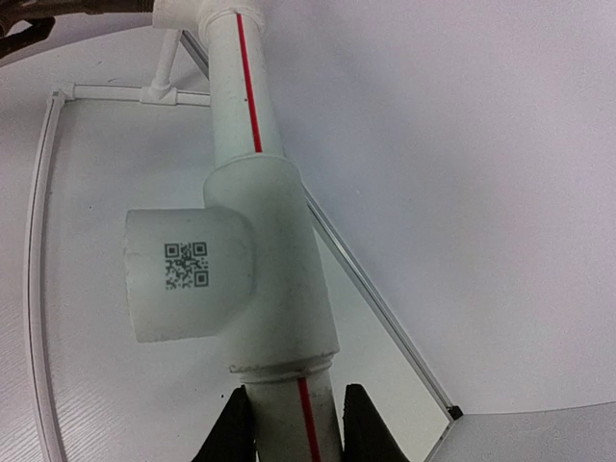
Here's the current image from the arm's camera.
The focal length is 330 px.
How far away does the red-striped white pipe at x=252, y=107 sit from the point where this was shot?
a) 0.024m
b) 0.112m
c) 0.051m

b)

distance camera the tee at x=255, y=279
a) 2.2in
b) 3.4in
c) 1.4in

b)

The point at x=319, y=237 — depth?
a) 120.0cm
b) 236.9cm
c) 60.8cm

c)

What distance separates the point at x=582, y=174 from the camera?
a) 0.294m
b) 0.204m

a)

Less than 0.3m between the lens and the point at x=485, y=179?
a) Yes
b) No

b)

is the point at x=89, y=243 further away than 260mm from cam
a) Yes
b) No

a)

